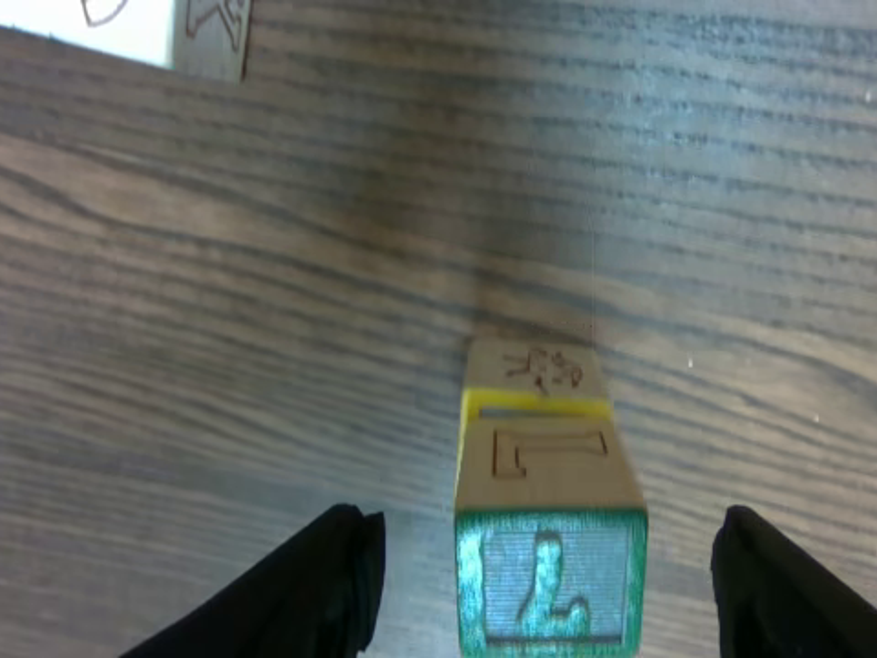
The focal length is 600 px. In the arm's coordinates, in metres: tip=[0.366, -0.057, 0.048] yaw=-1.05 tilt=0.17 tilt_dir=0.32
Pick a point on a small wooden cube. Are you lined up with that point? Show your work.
Small wooden cube: pixel (549, 503)
Where the gripper would land: (523, 540)
Offset right in the image ≈ 0.003 m
Offset up in the image ≈ 0.010 m
Image right, in the arm's axes = (cos(yaw), sin(yaw)) = (cos(-1.05), sin(-1.05)) = (0.498, -0.867)
Image up, in the arm's axes = (-sin(yaw), cos(yaw)) = (0.867, 0.498)
Move = offset right × image right + offset up × image up = 0.003 × (0.498, -0.867) + 0.010 × (0.867, 0.498) = (0.010, 0.002) m
New position = tip + move = (0.366, -0.057) + (0.010, 0.002) = (0.376, -0.055) m
Distance to move = √(0.010² + 0.002²) = 0.010 m
Lined up (within 0.02 m)? 0.010 < 0.02, so yes
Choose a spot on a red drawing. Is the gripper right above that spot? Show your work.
Red drawing: pixel (545, 364)
Where the gripper would land: (523, 540)
Offset right in the image ≈ 0.005 m
Offset up in the image ≈ 0.015 m
Image right, in the arm's axes = (cos(yaw), sin(yaw)) = (cos(-1.05), sin(-1.05)) = (0.498, -0.867)
Image up, in the arm's axes = (-sin(yaw), cos(yaw)) = (0.867, 0.498)
Move = offset right × image right + offset up × image up = 0.005 × (0.498, -0.867) + 0.015 × (0.867, 0.498) = (0.015, 0.003) m
New position = tip + move = (0.366, -0.057) + (0.015, 0.003) = (0.381, -0.054) m
Distance to move = √(0.015² + 0.003²) = 0.015 m
Lined up (within 0.02 m)? 0.015 < 0.02, so yes
